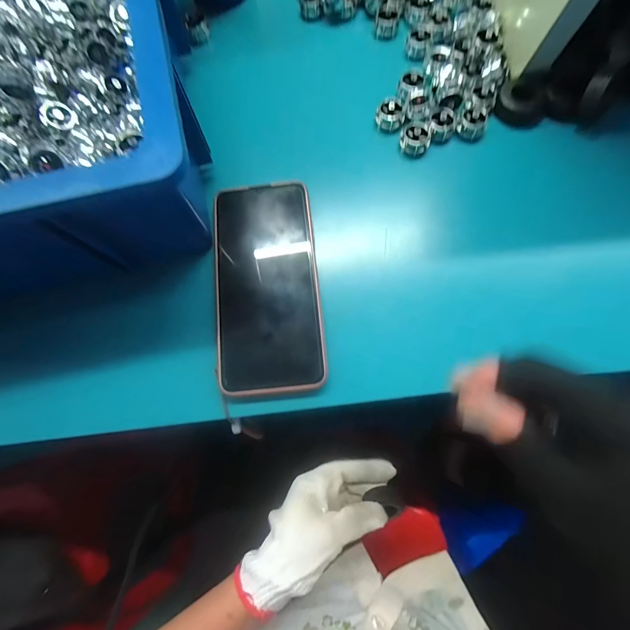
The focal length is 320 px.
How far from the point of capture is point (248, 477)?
2.193 ft

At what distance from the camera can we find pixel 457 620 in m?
0.319

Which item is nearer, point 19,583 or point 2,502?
point 19,583

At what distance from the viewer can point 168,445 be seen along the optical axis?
0.569m

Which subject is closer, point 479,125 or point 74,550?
point 479,125

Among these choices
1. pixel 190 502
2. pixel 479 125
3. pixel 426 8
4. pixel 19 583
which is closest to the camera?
pixel 479 125

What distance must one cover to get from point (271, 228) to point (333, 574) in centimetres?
37.7

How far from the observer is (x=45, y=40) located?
0.301 meters

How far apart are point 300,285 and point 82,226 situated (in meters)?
0.140

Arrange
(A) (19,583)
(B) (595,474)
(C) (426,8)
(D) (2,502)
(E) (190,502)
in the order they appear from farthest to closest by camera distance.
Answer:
(E) (190,502) → (D) (2,502) → (A) (19,583) → (C) (426,8) → (B) (595,474)

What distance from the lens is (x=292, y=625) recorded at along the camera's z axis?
0.307 metres

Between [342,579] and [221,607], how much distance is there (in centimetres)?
14.1

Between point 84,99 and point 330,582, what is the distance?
52.2cm

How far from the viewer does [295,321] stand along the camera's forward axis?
0.235m

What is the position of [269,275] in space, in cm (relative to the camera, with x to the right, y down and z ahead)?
(-3.6, -3.0, 24.5)

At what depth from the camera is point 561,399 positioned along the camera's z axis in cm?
15.7

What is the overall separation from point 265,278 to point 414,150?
6.78 inches

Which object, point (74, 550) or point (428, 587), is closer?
point (428, 587)

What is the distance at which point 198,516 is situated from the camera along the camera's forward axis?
0.612 metres

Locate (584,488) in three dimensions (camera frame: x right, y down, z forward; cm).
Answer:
(12.8, 8.3, 15.4)

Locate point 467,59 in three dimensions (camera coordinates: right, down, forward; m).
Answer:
(0.138, -0.232, 0.292)

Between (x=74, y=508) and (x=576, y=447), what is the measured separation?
0.615 metres

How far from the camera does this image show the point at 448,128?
0.278 metres
